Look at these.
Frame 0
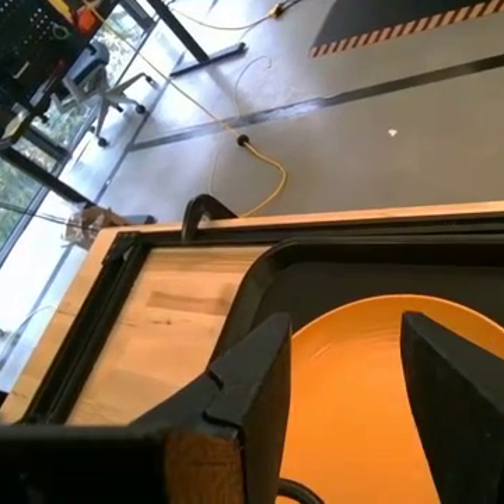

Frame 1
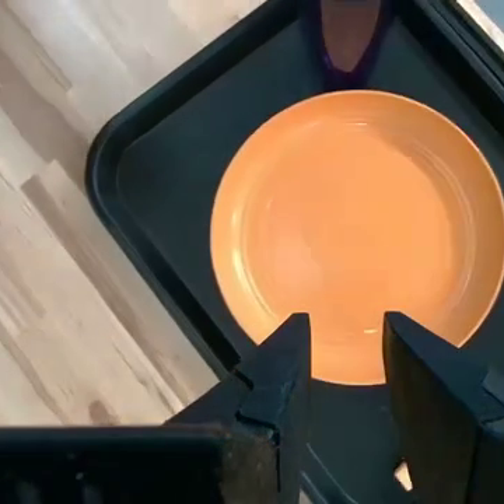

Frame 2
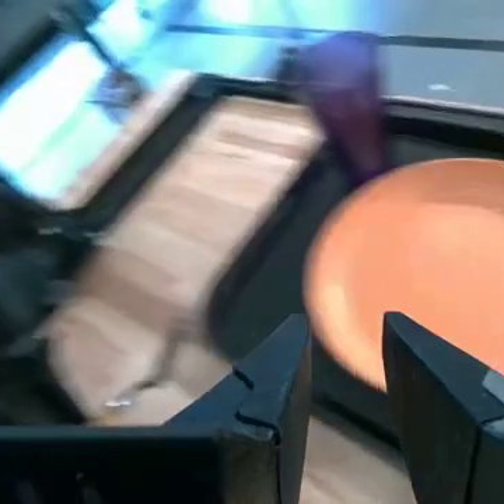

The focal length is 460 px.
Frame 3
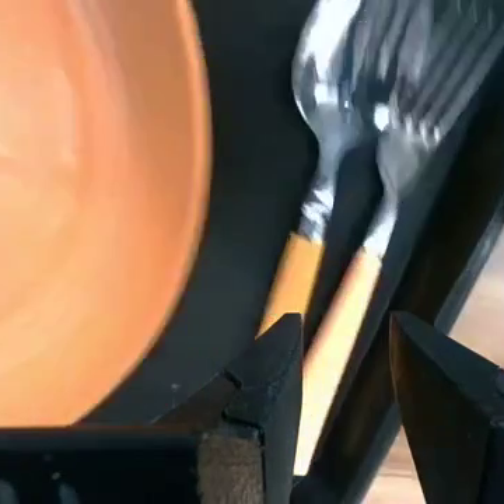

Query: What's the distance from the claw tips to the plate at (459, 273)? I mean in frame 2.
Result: About 13.6 inches
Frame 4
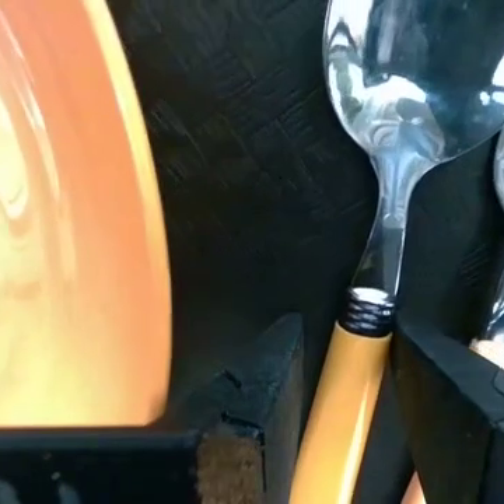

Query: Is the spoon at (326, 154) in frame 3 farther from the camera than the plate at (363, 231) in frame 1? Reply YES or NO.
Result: NO
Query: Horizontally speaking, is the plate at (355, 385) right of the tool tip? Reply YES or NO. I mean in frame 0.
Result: YES
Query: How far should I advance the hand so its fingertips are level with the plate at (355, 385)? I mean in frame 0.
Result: About 9.4 inches
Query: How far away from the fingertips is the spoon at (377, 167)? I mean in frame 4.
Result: About 1.6 inches
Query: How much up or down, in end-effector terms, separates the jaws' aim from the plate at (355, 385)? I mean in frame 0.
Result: Down: 7.6 inches
